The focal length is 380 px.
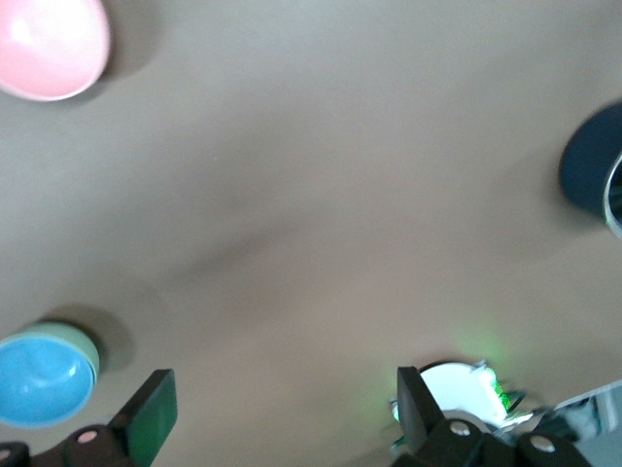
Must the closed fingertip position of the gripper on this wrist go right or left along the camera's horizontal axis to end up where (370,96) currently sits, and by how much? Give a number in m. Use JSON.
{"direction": "right", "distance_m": 0.078}

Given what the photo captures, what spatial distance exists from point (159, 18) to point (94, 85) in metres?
0.103

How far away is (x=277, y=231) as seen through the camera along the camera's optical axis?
1.674ft

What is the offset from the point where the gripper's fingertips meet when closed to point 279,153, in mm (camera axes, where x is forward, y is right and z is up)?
(299, -31, 160)

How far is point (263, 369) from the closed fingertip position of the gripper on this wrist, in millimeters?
492

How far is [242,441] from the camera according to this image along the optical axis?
70.0cm

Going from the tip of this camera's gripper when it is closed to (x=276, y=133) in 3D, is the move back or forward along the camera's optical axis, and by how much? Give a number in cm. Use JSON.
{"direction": "forward", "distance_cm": 28.8}

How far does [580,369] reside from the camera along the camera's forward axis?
694 mm

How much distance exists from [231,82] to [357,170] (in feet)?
0.599

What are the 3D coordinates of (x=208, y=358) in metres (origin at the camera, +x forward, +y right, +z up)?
(0.601, -0.168, -0.198)

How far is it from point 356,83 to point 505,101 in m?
0.189

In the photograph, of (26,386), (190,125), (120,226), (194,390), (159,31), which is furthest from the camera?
(194,390)

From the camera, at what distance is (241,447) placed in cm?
70.8

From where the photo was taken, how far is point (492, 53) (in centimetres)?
43.3

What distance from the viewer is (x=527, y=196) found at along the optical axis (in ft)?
1.707

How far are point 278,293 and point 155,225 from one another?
0.196 m

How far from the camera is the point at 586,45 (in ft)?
1.435

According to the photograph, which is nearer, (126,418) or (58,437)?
(126,418)

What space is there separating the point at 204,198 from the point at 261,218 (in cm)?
7.7

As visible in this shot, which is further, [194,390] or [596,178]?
[194,390]

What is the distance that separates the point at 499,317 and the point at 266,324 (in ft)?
1.248

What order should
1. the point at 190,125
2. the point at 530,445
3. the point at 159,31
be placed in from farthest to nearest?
the point at 190,125, the point at 159,31, the point at 530,445

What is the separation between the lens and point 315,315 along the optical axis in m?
0.581

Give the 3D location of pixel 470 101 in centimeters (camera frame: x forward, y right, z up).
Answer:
(45.5, 19.2, 16.2)

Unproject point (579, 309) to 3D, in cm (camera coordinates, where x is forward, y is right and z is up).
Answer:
(62.6, 44.8, -12.6)

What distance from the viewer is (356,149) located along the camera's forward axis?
1.535 ft

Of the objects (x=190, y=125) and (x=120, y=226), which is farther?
(x=120, y=226)
